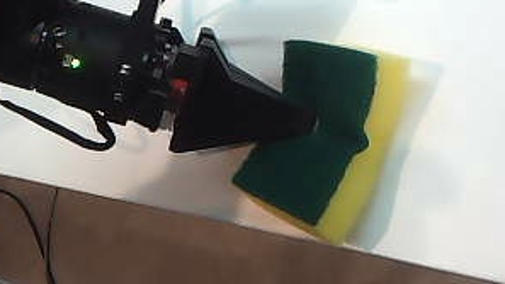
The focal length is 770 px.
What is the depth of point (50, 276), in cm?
171.0
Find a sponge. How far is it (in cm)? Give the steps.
Pixel: (315, 179)
Edge pixels: (290, 221), (355, 49)
Span in the image = √((355 - 290)² + (221 - 49)²) = 184 px
Real span ≈ 10.0 cm
Distance = focal length × real span / span in the image = 770 × 10.0 / 184 = 41.8 cm
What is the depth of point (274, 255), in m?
1.34
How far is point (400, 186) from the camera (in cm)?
40.3
